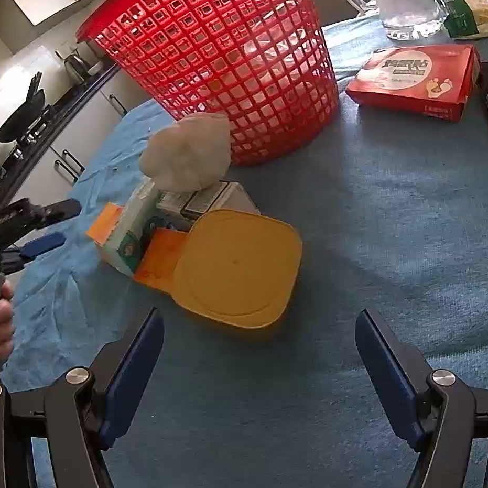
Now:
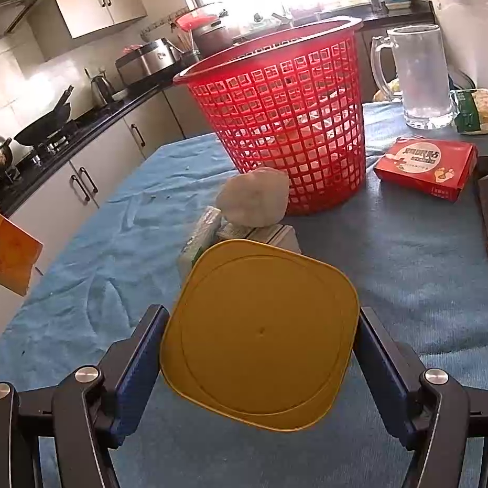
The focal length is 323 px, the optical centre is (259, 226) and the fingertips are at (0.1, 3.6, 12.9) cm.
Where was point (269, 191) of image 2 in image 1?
[201, 141]
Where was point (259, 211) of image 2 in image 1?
[191, 169]
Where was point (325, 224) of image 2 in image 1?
[289, 170]
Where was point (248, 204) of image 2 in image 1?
[176, 163]
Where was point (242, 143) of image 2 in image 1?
[174, 87]
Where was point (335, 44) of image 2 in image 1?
out of view
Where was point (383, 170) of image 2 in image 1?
[358, 91]
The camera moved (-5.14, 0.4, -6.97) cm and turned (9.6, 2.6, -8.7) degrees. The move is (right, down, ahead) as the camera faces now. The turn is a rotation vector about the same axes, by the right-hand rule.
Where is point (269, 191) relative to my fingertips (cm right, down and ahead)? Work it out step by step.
Same point in image 1: (201, 141)
Lens distortion: small
Corrected for the turn = (201, 141) rotated by (-9.6, -2.6, 8.7) degrees = (197, 188)
Disparity in x = 197 - 269 = -72 px
Pixels from centre = 197 - 259 = -62 px
Depth = (focal length × move right - pixels from centre × move ahead) / disparity = (323 × (-5.14) - (-62) × (-6.97)) / (-72) = (-1660.22 - 432.14) / (-72) = -2092.36 / (-72) = 29.1 cm
Right of the camera = (x - centre x) × depth / focal length = (269 - 259) × 29.1 / 323 = 0.9 cm
Down from the camera = (y - centre y) × depth / focal length = (191 - 226) × 29.1 / 323 = -3.2 cm
Offset = (right, down, depth) - fingertips = (0.9, -3.2, 29.1) - (0.1, 3.6, 12.9) = (0.8, -6.8, 16.2) cm
Between the fingers? no
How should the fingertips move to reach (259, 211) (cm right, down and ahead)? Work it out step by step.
Same point in image 1: (191, 169)
Lens distortion: small
Corrected for the turn = (191, 169) rotated by (-9.6, -2.6, 8.7) degrees = (182, 213)
Disparity in x = 182 - 259 = -77 px
Pixels from centre = 182 - 259 = -77 px
Depth = (focal length × move right - pixels from centre × move ahead) / disparity = (323 × (-5.14) - (-77) × (-6.97)) / (-77) = (-1660.22 - 536.69) / (-77) = -2196.91 / (-77) = 28.5 cm
Right of the camera = (x - centre x) × depth / focal length = (259 - 259) × 28.5 / 323 = 0.0 cm
Down from the camera = (y - centre y) × depth / focal length = (211 - 226) × 28.5 / 323 = -1.3 cm
Offset = (right, down, depth) - fingertips = (0.0, -1.3, 28.5) - (0.1, 3.6, 12.9) = (-0.1, -4.9, 15.6) cm
Between the fingers? no
